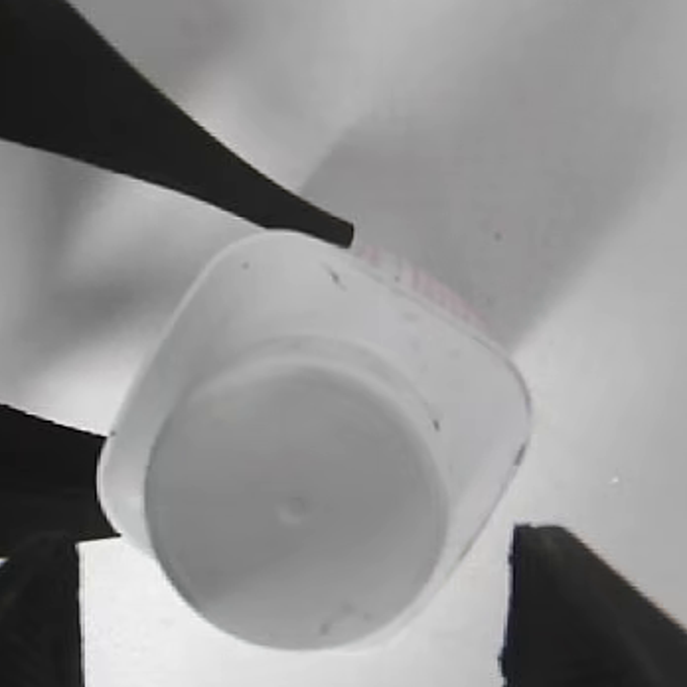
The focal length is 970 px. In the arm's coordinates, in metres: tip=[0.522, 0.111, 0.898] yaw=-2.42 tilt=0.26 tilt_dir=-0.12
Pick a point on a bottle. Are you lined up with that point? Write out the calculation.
Bottle: pixel (458, 383)
Where the gripper would land: (297, 597)
Error right in the image: about 0.019 m
Error up in the image: about 0.022 m
Image right, in the arm's axes = (cos(yaw), sin(yaw)) = (cos(-2.42), sin(-2.42)) = (-0.751, -0.661)
Image up, in the arm's axes = (-sin(yaw), cos(yaw)) = (0.661, -0.751)
Move = error right * image right + error up * image up = 0.019 * (-0.751, -0.661) + 0.022 * (0.661, -0.751) = (0.000, -0.029) m
Target = tip + move = (0.522, 0.111) + (0.000, -0.029) = (0.522, 0.082) m
Length of the move = sqrt(0.000^2 + (-0.029)^2) = 0.029 m
Lined up (within 0.02 m)? 0.029 >= 0.02, so no
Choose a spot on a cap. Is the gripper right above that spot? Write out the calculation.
Cap: pixel (297, 500)
Where the gripper would land: (297, 597)
Error right in the image: about -0.001 m
Error up in the image: about 0.013 m
Image right, in the arm's axes = (cos(yaw), sin(yaw)) = (cos(-2.42), sin(-2.42)) = (-0.751, -0.661)
Image up, in the arm's axes = (-sin(yaw), cos(yaw)) = (0.661, -0.751)
Move = error right * image right + error up * image up = -0.001 * (-0.751, -0.661) + 0.013 * (0.661, -0.751) = (0.009, -0.009) m
Target = tip + move = (0.522, 0.111) + (0.009, -0.009) = (0.531, 0.102) m
Length of the move = sqrt(0.009^2 + (-0.009)^2) = 0.013 m
Lined up (within 0.02 m)? 0.013 < 0.02, so yes
